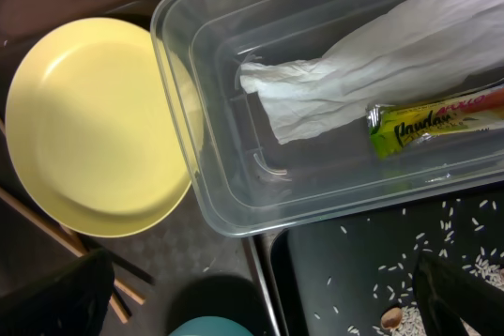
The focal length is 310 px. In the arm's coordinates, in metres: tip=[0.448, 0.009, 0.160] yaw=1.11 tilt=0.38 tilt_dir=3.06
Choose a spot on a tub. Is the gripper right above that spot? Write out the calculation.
Tub: pixel (281, 181)
Spot straight below the gripper: (278, 222)
Gap right in the image ≈ -0.007 m
Gap up in the image ≈ 0.010 m
Image right, in the arm's axes = (cos(yaw), sin(yaw)) = (cos(1.11), sin(1.11)) = (0.445, 0.896)
Image up, in the arm's axes = (-sin(yaw), cos(yaw)) = (-0.896, 0.445)
Move = gap right × image right + gap up × image up = -0.007 × (0.445, 0.896) + 0.010 × (-0.896, 0.445) = (-0.012, -0.002) m
Target = tip + move = (0.448, 0.009) + (-0.012, -0.002) = (0.436, 0.007) m
Distance to move = √((-0.012)² + (-0.002)²) = 0.012 m
Lined up (within 0.02 m)? 0.012 < 0.02, so yes
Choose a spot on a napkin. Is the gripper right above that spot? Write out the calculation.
Napkin: pixel (385, 63)
Spot straight below the gripper: (278, 222)
Gap right in the image ≈ 0.069 m
Gap up in the image ≈ 0.099 m
Image right, in the arm's axes = (cos(yaw), sin(yaw)) = (cos(1.11), sin(1.11)) = (0.445, 0.896)
Image up, in the arm's axes = (-sin(yaw), cos(yaw)) = (-0.896, 0.445)
Move = gap right × image right + gap up × image up = 0.069 × (0.445, 0.896) + 0.099 × (-0.896, 0.445) = (-0.058, 0.106) m
Target = tip + move = (0.448, 0.009) + (-0.058, 0.106) = (0.390, 0.115) m
Distance to move = √((-0.058)² + 0.106²) = 0.121 m
Lined up (within 0.02 m)? 0.121 ≥ 0.02, so no
